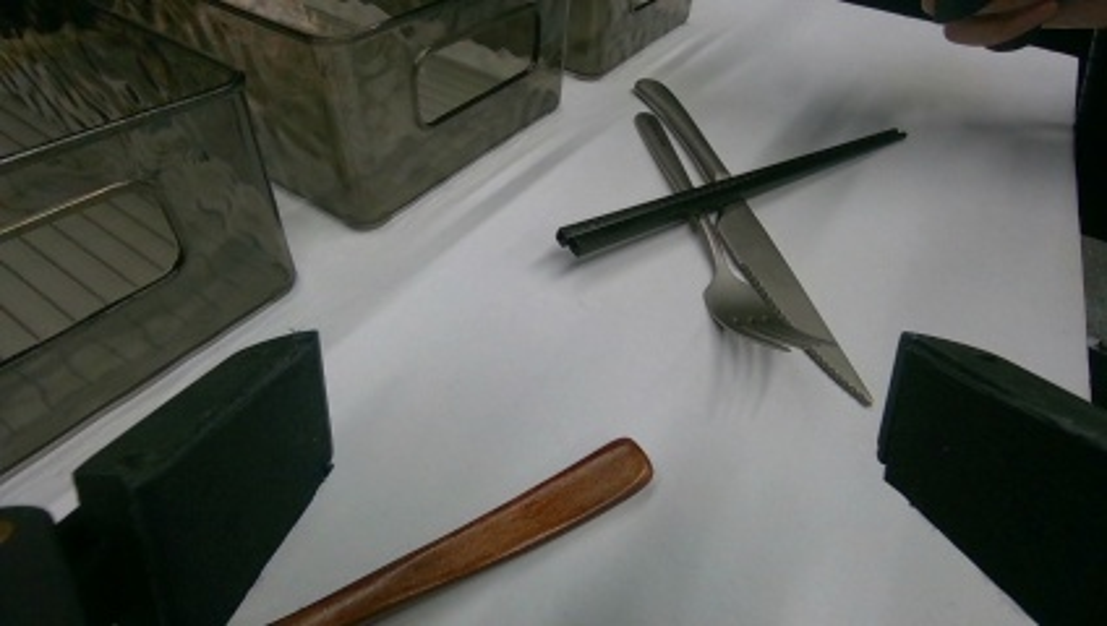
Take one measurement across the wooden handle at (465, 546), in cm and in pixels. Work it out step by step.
True size ≈ 1.1 cm
Edge pixels: (457, 531), (478, 570)
Apparent size = sqrt((478 - 457)^2 + (570 - 531)^2) = 44 px
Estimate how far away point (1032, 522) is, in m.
0.062
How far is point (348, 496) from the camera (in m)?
0.157
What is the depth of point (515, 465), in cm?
16.8
